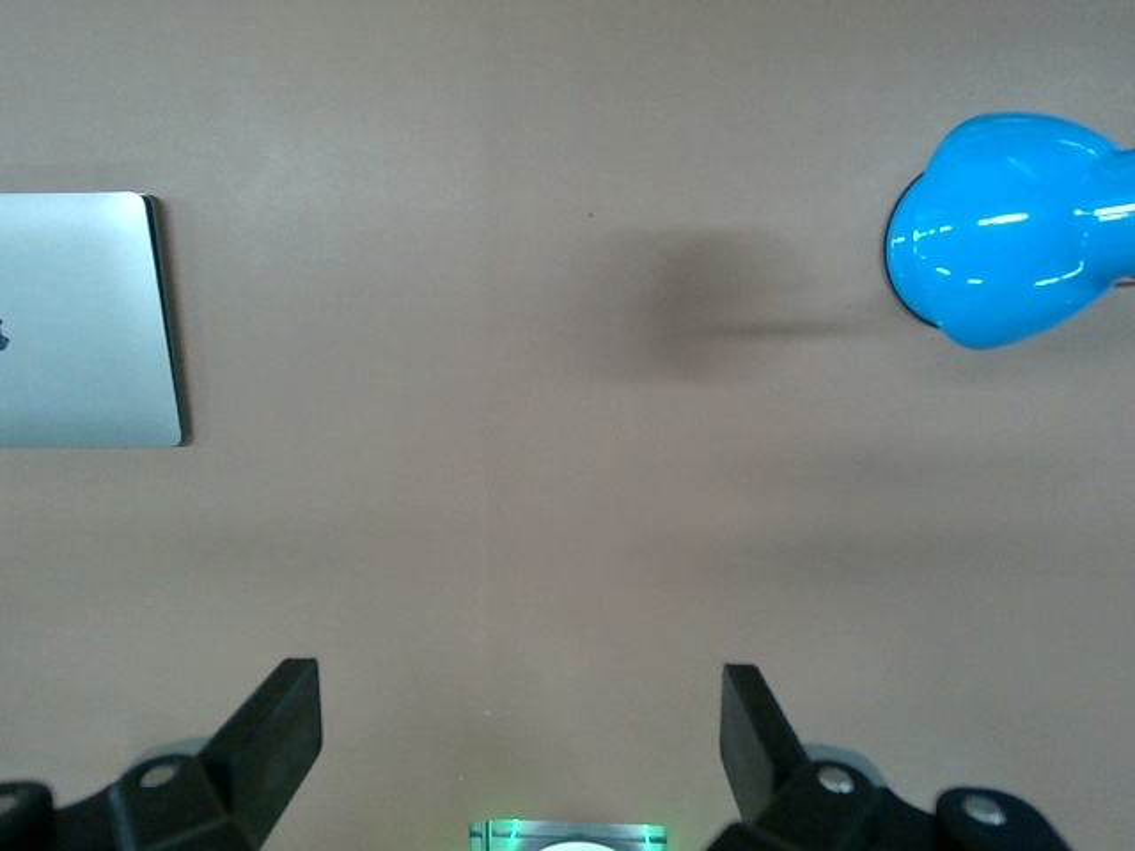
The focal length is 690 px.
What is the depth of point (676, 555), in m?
0.616
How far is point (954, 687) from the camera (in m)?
0.637
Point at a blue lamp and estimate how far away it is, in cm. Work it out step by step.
Pixel: (1011, 234)
Edge pixels: (1009, 114), (1009, 343)
Apparent size = 343 - 114 = 229 px
Real size ≈ 10.9 cm
Distance from the camera = focal length × real size / apparent size = 690 × 10.9 / 229 = 32.8 cm
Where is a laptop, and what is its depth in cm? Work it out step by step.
Pixel: (89, 371)
Edge pixels: (93, 194), (93, 445)
Apparent size = 445 - 194 = 251 px
Real size ≈ 21.4 cm
Distance from the camera = focal length × real size / apparent size = 690 × 21.4 / 251 = 58.8 cm
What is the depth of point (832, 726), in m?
0.648
